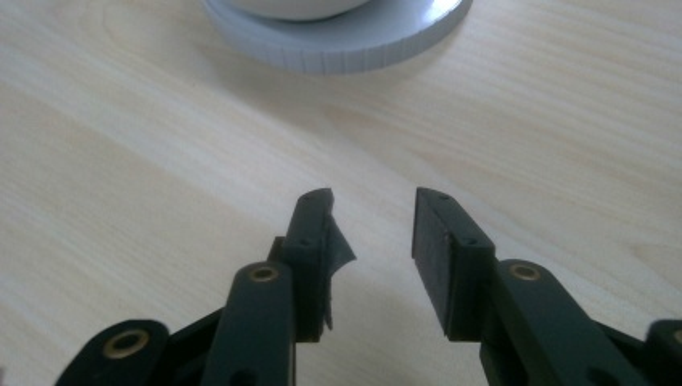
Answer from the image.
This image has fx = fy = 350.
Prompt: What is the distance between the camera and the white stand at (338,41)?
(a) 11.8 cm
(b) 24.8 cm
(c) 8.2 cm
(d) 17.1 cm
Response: d

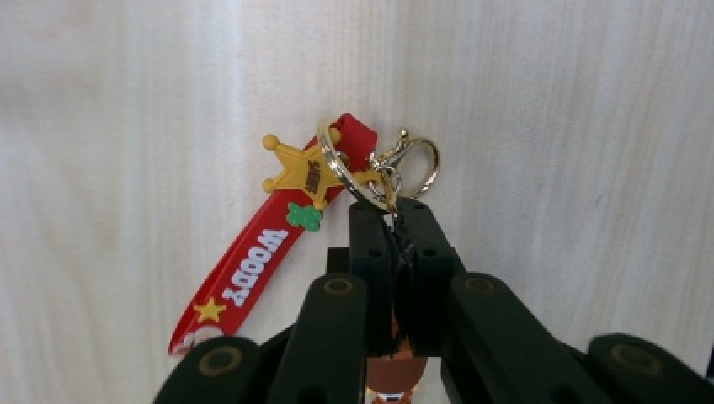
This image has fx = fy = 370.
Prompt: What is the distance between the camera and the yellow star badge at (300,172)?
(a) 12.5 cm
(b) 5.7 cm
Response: a

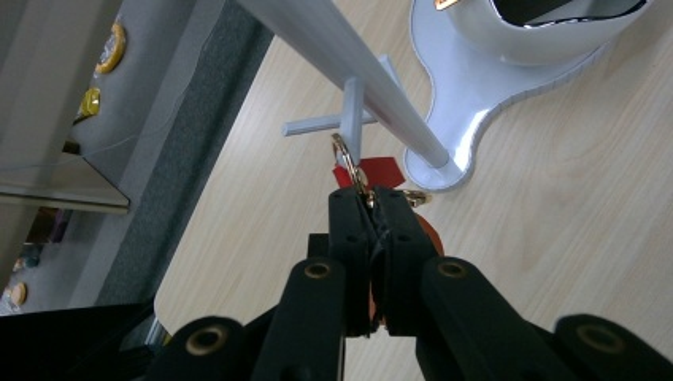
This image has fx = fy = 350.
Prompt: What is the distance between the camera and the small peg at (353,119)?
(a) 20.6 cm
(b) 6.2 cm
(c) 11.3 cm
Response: c

